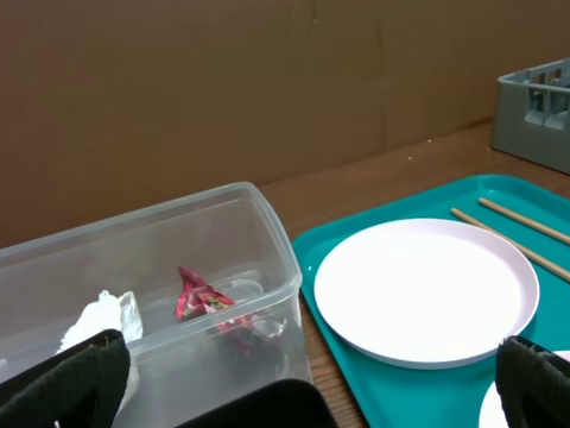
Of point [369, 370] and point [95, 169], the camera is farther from point [95, 169].
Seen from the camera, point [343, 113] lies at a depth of 61 centimetres.
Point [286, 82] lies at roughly 57 centimetres from the camera.
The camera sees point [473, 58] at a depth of 62 centimetres.
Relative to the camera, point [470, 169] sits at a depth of 54 centimetres.
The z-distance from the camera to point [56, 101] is 52 centimetres.
